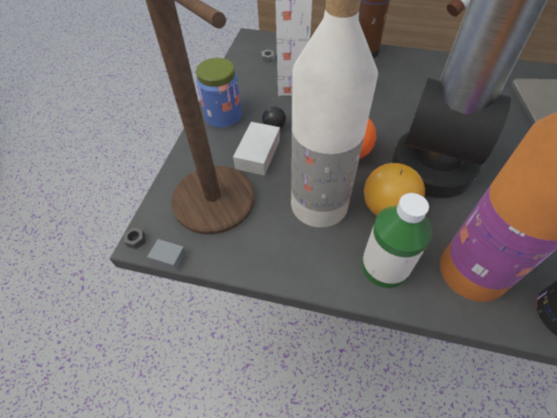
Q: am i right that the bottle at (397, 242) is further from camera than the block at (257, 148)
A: Nope.
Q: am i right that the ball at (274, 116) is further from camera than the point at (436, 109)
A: Yep.
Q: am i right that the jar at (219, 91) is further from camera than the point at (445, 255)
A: Yep.
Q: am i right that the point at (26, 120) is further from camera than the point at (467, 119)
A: Yep.
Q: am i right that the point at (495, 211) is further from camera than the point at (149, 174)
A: Nope.
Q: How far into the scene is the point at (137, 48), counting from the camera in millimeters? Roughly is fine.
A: 2331
